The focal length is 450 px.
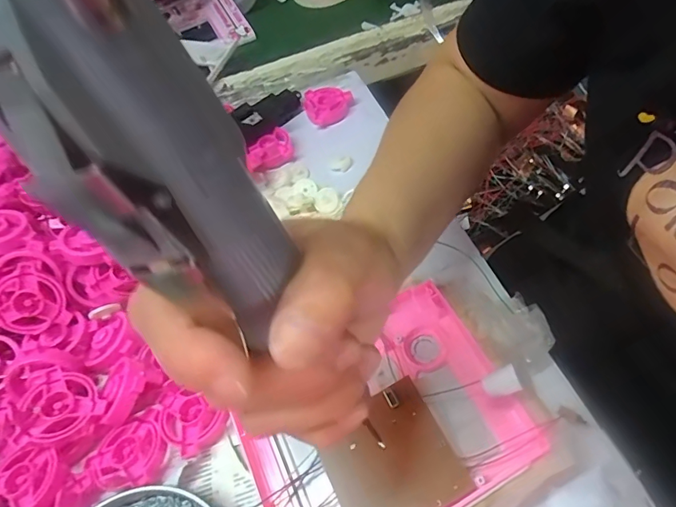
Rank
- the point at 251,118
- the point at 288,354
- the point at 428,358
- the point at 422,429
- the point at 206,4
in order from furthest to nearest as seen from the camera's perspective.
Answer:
the point at 206,4, the point at 251,118, the point at 428,358, the point at 422,429, the point at 288,354

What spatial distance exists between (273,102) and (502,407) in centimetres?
39.6

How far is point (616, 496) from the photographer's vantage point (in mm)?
269

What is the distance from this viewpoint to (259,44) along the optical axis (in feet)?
2.122

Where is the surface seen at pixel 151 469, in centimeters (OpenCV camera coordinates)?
(-12.3, 14.4, 32.0)

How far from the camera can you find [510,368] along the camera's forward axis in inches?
10.30

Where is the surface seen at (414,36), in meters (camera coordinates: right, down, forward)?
(0.097, -0.272, 0.557)

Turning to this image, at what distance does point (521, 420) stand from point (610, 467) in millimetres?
67

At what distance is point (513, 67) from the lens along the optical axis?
301 millimetres

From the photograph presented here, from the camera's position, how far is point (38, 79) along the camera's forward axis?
0.085 m

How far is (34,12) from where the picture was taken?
0.082m

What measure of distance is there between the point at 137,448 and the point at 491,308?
10.49 inches

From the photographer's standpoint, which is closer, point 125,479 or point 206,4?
point 125,479

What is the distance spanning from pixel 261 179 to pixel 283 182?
23 millimetres

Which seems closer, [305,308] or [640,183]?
[305,308]

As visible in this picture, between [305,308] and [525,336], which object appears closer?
[305,308]

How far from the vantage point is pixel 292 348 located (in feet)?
0.430

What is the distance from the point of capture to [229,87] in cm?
55.4

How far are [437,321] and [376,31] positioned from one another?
1.377 ft

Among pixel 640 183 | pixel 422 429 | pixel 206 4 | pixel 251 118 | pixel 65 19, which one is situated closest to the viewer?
pixel 65 19

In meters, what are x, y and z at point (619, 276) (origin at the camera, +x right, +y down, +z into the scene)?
(0.243, 0.020, 0.372)

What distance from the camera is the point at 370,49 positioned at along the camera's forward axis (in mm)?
562

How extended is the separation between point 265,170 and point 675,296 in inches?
14.63
